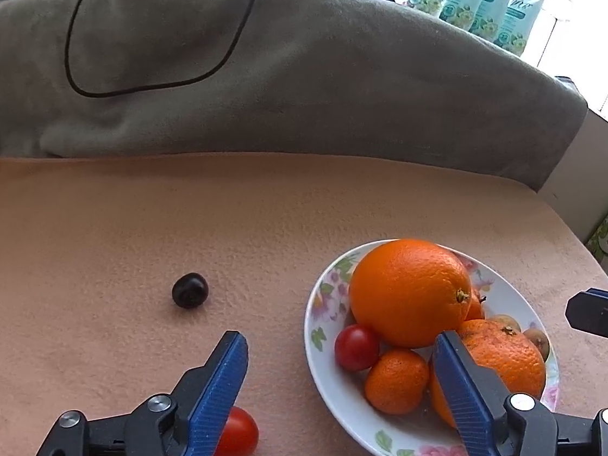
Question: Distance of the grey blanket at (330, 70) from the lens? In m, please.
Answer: ~0.271 metres

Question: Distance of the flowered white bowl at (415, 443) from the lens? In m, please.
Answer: ~0.150 metres

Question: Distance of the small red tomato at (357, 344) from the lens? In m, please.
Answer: ~0.170 metres

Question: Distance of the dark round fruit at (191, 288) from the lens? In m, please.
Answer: ~0.191 metres

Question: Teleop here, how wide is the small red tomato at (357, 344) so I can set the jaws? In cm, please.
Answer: ~2.4 centimetres

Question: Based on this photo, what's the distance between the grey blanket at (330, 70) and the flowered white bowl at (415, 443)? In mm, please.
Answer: ~292 millimetres

